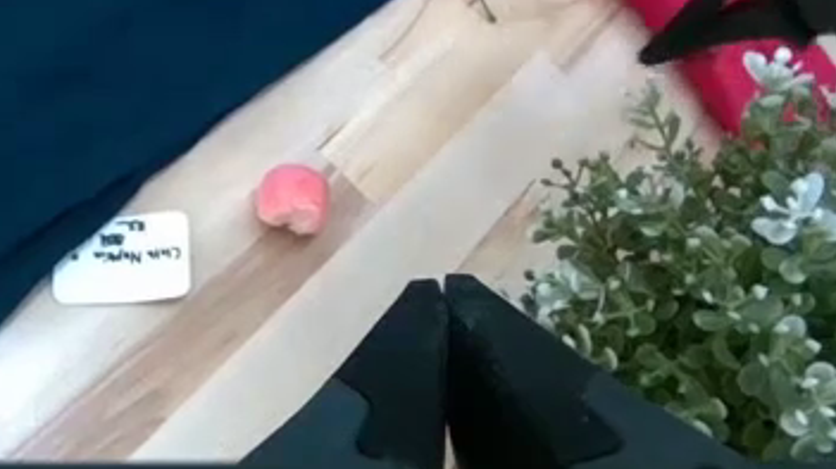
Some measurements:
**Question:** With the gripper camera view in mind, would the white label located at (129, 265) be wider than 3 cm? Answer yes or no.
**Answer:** Yes

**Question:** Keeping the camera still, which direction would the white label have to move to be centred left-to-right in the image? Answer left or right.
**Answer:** right

